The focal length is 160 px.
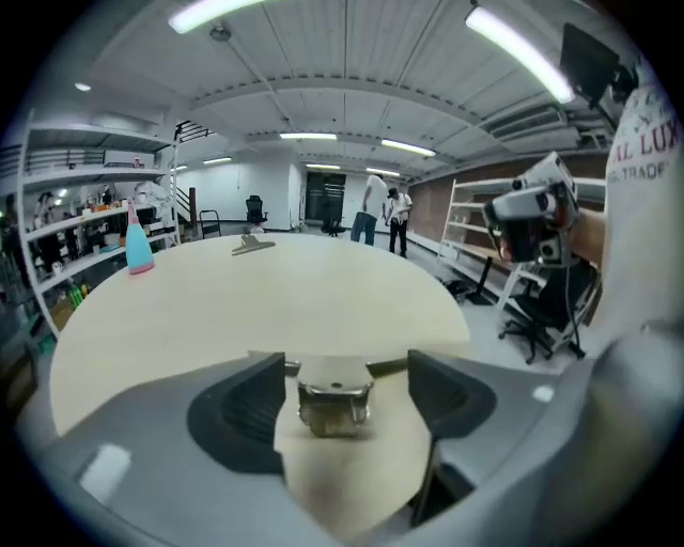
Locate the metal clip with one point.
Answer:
[333, 397]

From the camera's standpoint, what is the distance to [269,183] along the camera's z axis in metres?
4.477

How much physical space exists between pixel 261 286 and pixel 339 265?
0.220m

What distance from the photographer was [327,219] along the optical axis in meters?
3.793

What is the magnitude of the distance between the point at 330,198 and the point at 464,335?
5.909m

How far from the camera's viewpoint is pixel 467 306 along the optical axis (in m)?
1.801

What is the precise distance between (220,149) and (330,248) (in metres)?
6.148

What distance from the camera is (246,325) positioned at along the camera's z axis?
0.202m

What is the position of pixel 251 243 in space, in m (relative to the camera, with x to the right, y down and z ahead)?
(-0.336, -0.111, 0.534)

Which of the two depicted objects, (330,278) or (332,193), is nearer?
(330,278)

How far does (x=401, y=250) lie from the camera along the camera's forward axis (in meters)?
3.798

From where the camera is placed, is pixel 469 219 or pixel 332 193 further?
pixel 332 193

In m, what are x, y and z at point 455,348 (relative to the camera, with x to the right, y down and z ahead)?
(0.154, 0.104, 0.185)

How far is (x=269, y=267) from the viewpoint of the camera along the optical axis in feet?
1.304

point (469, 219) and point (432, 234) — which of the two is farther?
point (432, 234)

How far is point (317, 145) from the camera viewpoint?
12.803ft

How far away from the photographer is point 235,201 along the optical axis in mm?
4643

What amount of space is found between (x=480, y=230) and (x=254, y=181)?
609.8 cm
